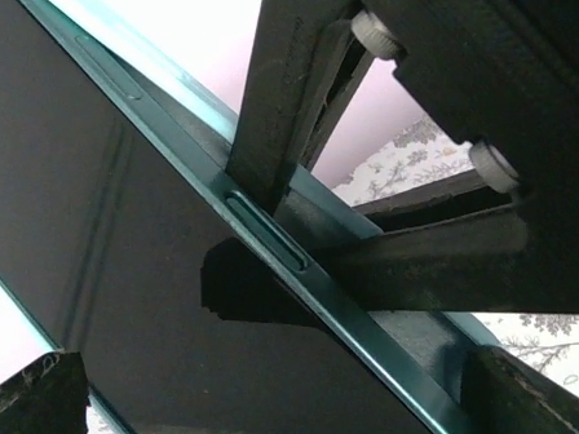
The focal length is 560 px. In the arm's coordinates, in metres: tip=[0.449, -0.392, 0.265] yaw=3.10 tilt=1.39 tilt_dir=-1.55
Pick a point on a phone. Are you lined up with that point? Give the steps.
Phone: pixel (256, 385)
Spot straight below the gripper: (285, 400)
Offset right in the image ≈ -0.006 m
Offset up in the image ≈ 0.006 m
Image right, in the arm's axes = (cos(yaw), sin(yaw)) = (cos(3.10), sin(3.10)) = (-0.999, 0.042)
Image up, in the arm's axes = (-sin(yaw), cos(yaw)) = (-0.042, -0.999)
Move = offset right × image right + offset up × image up = -0.006 × (-0.999, 0.042) + 0.006 × (-0.042, -0.999) = (0.006, -0.006) m
Target = tip + move = (0.449, -0.392) + (0.006, -0.006) = (0.455, -0.398) m
Distance to move = √(0.006² + (-0.006)²) = 0.008 m
Lined up (within 0.02 m)? 0.008 < 0.02, so yes
